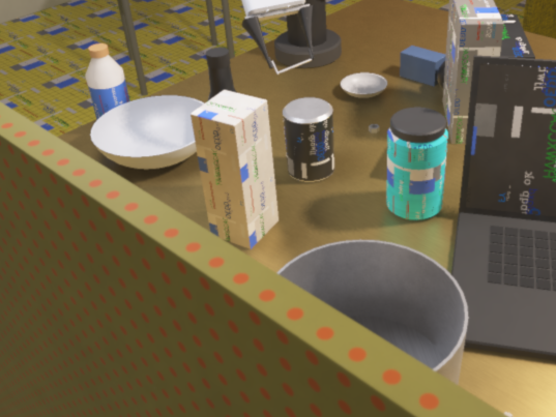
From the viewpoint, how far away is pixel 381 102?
1216 mm

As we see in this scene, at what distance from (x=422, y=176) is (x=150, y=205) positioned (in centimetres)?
60.5

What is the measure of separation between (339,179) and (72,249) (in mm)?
660

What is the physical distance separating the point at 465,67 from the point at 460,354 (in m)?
0.53

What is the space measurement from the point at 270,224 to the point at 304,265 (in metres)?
0.22

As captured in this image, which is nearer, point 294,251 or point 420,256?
point 420,256

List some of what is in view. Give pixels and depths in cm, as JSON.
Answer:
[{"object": "box", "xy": [236, 167], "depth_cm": 84.0}, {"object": "bowl", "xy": [363, 85], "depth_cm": 126.7}, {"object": "can", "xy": [309, 139], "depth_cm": 98.1}]

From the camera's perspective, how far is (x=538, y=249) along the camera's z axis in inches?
33.42

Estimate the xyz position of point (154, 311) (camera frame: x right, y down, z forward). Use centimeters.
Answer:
(-6.4, 5.4, 36.2)

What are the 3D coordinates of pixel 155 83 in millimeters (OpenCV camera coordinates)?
(-517, -532, 2898)

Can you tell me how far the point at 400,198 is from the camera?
36.19 inches

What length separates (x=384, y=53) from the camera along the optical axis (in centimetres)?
138.5

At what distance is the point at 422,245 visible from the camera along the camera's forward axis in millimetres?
894

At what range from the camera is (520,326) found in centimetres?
75.2

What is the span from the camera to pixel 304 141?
3.227 feet

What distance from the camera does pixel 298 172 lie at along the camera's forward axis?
102.2 centimetres
